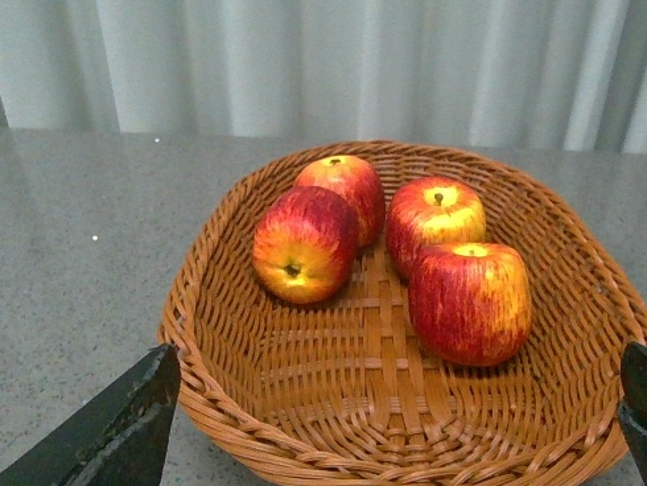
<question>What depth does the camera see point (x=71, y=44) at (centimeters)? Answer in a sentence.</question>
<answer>The distance from the camera to point (x=71, y=44) is 69.2 cm.</answer>
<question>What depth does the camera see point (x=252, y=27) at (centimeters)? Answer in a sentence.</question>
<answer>The distance from the camera to point (x=252, y=27) is 61.9 cm.</answer>
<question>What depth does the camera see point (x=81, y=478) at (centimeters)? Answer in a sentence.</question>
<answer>The distance from the camera to point (x=81, y=478) is 6.9 cm.</answer>
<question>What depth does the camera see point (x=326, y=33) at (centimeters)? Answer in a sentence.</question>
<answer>The distance from the camera to point (x=326, y=33) is 64.2 cm.</answer>
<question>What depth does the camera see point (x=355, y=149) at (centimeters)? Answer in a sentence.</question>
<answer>The distance from the camera to point (x=355, y=149) is 44.9 cm.</answer>
